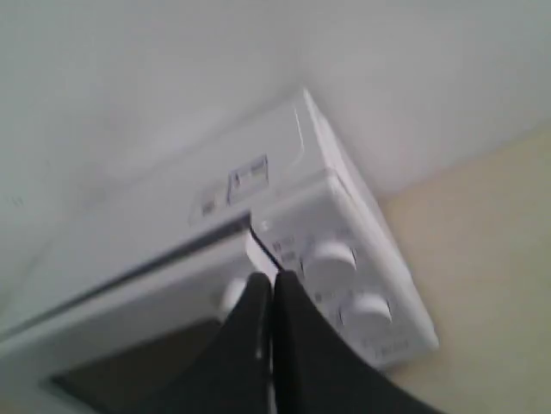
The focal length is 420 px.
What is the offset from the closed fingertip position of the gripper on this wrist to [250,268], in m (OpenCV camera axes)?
(-0.018, 0.029, 0.209)

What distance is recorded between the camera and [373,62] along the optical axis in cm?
61.7

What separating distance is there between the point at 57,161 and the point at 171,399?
2.278 feet

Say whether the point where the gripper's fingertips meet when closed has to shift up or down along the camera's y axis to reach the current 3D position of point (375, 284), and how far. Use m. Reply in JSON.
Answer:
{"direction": "down", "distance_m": 0.053}

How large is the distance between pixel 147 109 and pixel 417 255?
442mm

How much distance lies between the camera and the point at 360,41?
0.60 metres

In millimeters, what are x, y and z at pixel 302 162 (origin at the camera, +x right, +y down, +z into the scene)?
(27, -26, 406)

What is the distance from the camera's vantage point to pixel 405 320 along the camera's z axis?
0.41 meters

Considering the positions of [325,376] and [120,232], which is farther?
[120,232]

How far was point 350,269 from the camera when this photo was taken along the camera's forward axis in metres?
0.36

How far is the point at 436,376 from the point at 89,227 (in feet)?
1.60

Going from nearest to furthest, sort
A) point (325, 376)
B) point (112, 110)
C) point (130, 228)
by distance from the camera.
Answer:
point (325, 376) → point (130, 228) → point (112, 110)

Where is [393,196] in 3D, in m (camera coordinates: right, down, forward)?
(0.207, 0.011, 0.741)

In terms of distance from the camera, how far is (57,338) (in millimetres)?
394

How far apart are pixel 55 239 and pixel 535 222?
0.74m

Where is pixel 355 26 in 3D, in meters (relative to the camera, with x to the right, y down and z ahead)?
(0.112, -0.226, 0.591)

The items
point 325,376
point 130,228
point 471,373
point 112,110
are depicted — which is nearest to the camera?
point 325,376

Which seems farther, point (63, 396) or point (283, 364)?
point (63, 396)

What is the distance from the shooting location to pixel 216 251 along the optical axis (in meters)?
0.35

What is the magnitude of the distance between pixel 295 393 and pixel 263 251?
0.29 metres

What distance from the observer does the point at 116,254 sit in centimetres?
46.4

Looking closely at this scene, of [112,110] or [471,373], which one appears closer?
[471,373]

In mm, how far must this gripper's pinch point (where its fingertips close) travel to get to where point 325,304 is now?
287

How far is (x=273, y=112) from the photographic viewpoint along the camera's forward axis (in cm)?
61.3

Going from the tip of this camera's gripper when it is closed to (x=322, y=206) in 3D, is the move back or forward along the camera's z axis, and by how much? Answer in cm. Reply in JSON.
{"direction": "forward", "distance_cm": 22.1}

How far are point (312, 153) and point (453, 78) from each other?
344mm

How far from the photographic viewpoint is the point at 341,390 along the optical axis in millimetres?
64
